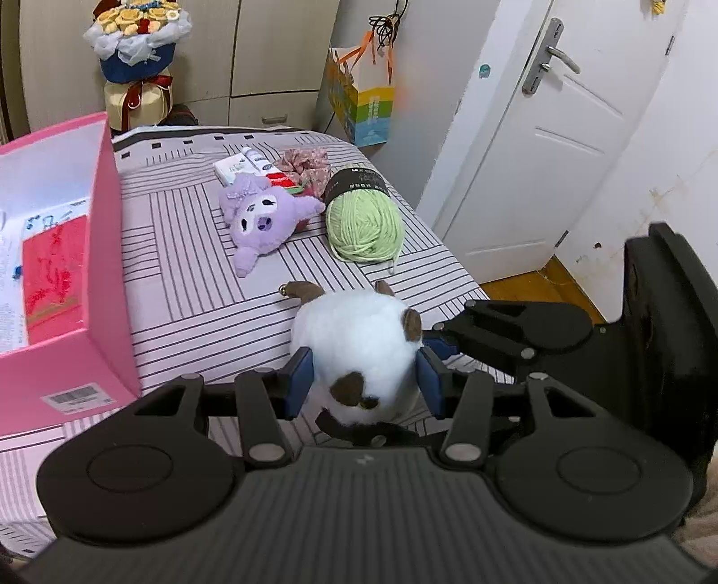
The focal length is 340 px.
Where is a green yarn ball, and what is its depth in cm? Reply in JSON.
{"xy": [365, 226], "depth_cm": 33.1}
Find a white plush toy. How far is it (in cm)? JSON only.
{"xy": [362, 337], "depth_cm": 15.2}
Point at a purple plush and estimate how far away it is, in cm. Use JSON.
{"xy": [268, 215], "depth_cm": 31.8}
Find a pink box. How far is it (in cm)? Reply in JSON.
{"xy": [93, 357], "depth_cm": 14.1}
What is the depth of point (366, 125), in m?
0.83
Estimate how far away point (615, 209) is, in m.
1.15
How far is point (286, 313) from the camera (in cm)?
30.4
